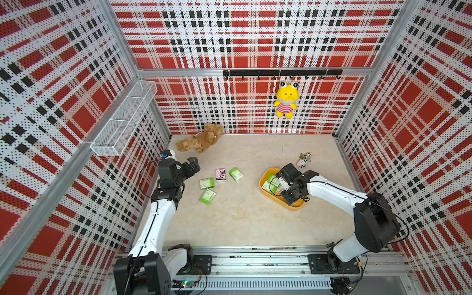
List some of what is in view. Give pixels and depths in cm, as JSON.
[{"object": "green tissue pack", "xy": [207, 183], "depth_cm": 97.3}, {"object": "pink tissue pack", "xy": [220, 173], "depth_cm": 101.3}, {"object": "aluminium base rail", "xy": [243, 270], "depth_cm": 74.4}, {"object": "brown teddy bear", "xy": [211, 132], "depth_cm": 106.9}, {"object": "small keychain toy", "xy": [301, 162], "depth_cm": 106.9}]
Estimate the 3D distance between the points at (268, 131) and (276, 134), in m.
0.06
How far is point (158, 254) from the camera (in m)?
0.42
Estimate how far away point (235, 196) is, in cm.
95.7
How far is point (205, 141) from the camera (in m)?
1.09
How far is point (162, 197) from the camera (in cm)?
56.7
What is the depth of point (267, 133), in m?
1.29
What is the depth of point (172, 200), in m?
0.56
